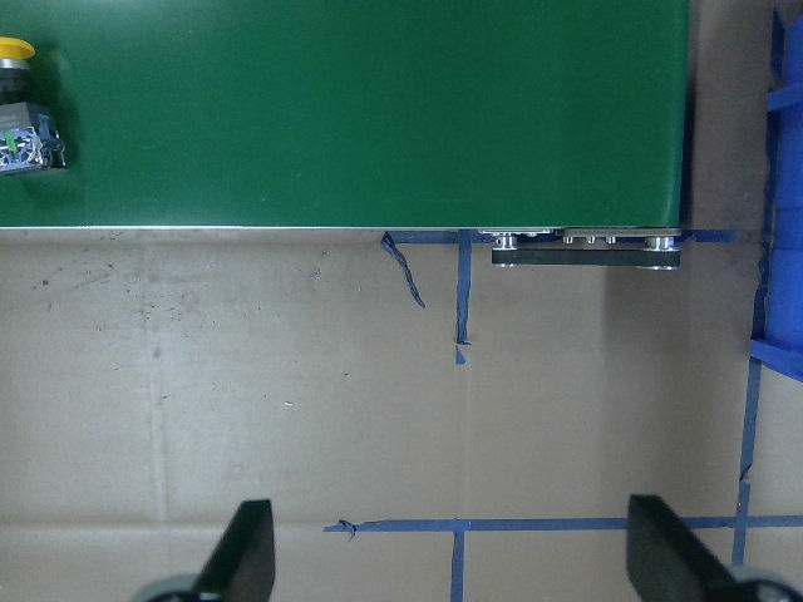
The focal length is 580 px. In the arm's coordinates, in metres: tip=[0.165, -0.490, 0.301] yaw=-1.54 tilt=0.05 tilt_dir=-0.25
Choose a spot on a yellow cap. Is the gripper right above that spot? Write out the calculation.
Yellow cap: at (13, 49)
Going straight down, the gripper lands at: (415, 348)
Error right in the image ≈ -0.248 m
Error up in the image ≈ 0.207 m
Image right, in the arm's axes = (cos(yaw), sin(yaw)) = (cos(-1.54), sin(-1.54)) = (0.031, -1.000)
Image up, in the arm's axes = (-sin(yaw), cos(yaw)) = (1.000, 0.031)
Move = error right × image right + error up × image up = -0.248 × (0.031, -1.000) + 0.207 × (1.000, 0.031) = (0.199, 0.254) m
New position = tip + move = (0.165, -0.490) + (0.199, 0.254) = (0.364, -0.236) m
Length of the move = √(0.199² + 0.254²) = 0.323 m
Lined up (within 0.02 m)? 0.323 ≥ 0.02, so no
